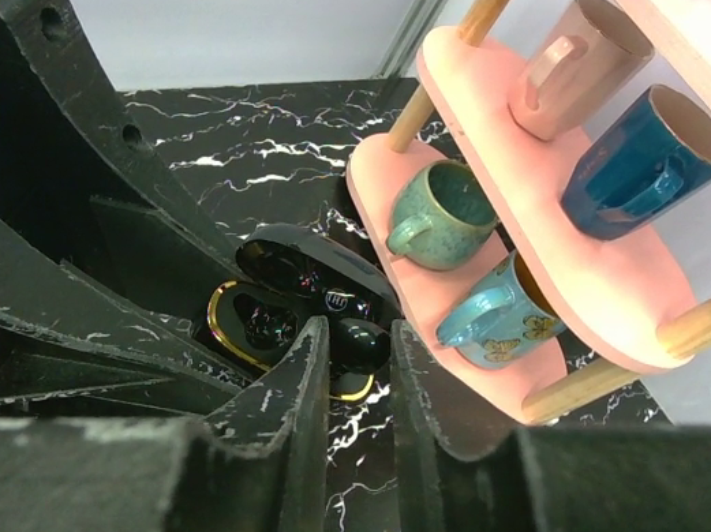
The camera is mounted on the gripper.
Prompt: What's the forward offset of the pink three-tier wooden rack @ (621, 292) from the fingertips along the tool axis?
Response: 177 mm in the pointing direction.

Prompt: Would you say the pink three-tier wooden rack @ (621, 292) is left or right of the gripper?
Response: I'd say right.

